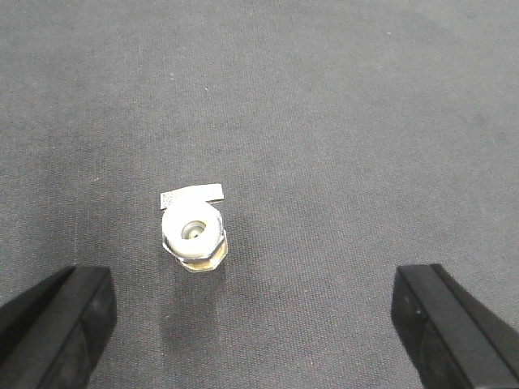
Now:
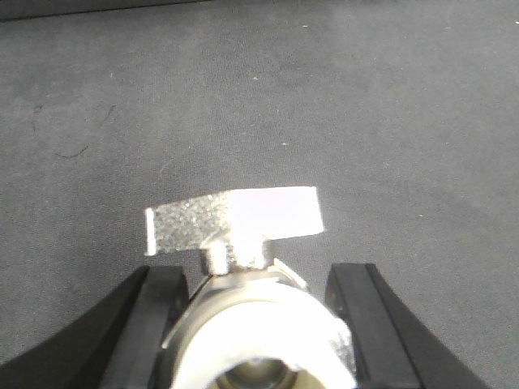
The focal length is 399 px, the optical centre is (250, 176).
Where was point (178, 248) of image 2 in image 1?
moved
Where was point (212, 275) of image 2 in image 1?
moved
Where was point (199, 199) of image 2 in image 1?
moved
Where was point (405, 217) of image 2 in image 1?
[367, 39]
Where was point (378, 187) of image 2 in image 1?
[343, 12]
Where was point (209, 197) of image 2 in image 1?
moved
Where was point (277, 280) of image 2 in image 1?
moved
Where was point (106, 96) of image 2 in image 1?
out of view
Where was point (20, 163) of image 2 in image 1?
out of view
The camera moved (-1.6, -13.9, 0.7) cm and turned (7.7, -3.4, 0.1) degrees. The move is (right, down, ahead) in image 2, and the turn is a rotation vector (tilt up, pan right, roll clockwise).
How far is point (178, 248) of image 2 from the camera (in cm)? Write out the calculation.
In image 1: it moved, so can't triangulate
Depth: about 10.4 cm
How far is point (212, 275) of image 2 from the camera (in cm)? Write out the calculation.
In image 1: it moved, so can't triangulate
Depth: about 10.4 cm
